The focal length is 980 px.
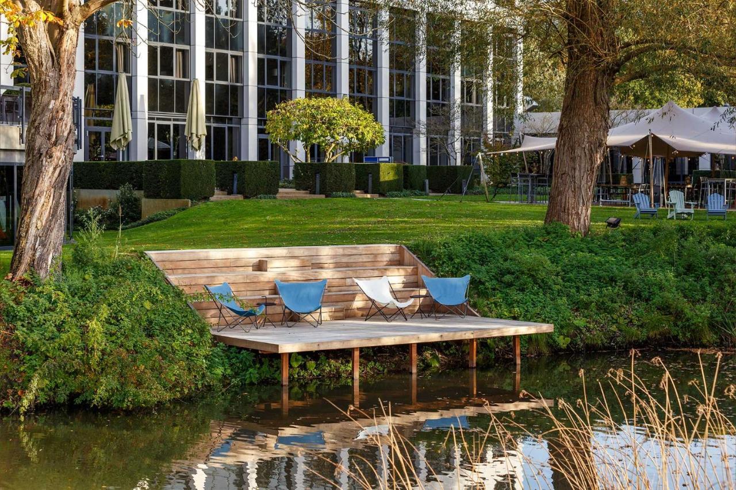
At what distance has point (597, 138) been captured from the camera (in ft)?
57.4

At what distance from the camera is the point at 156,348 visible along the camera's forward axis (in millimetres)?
10641

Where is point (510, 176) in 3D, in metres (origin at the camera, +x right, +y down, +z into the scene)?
(4.90, -2.35, 33.72)

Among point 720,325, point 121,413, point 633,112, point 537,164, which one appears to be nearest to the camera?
point 121,413

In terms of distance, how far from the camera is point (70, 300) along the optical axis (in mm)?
10930

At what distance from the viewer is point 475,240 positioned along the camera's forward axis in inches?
624

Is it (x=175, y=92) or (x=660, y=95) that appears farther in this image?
(x=175, y=92)

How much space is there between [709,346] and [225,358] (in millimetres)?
7272

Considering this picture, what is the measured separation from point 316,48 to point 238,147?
6.50 metres

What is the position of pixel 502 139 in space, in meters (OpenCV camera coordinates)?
(5.63, -4.41, 41.06)

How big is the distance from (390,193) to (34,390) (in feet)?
75.9

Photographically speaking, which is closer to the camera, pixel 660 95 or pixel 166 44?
pixel 660 95

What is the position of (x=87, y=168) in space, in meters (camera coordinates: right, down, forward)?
(-8.31, -2.26, 28.98)

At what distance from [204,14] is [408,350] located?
28.2m

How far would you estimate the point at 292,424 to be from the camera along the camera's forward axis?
9.71m

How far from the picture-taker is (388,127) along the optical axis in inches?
1797

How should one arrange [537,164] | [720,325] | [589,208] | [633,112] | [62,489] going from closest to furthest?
[62,489] → [720,325] → [589,208] → [633,112] → [537,164]

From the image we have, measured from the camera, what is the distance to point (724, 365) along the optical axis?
12.9 meters

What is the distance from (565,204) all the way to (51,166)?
9.58 m

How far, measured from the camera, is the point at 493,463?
8242 mm

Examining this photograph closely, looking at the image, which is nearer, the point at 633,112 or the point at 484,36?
the point at 484,36

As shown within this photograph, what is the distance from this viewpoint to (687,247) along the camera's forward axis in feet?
53.7

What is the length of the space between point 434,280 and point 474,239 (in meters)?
2.41
